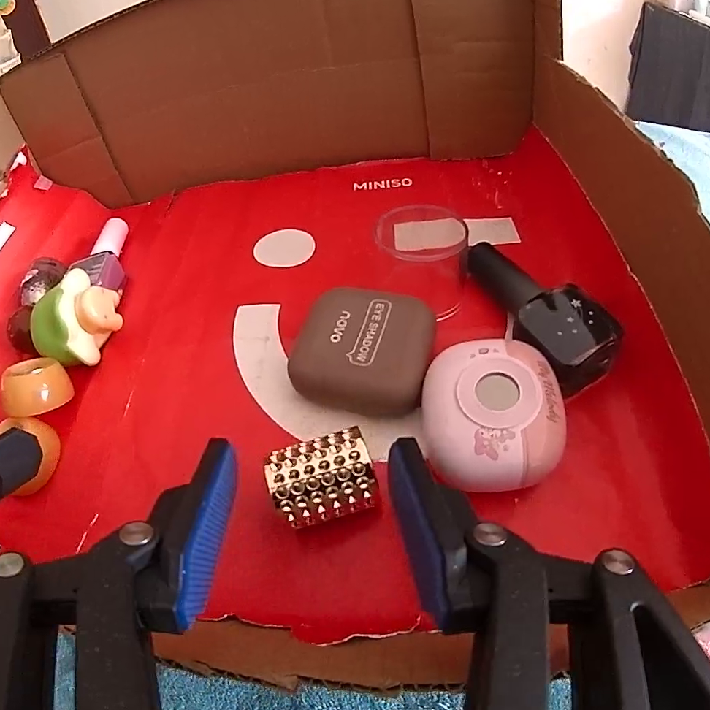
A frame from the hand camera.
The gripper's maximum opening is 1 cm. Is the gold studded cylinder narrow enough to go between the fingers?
No.
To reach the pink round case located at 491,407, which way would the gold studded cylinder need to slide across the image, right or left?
Right.
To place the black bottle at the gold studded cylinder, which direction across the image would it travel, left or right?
Left.
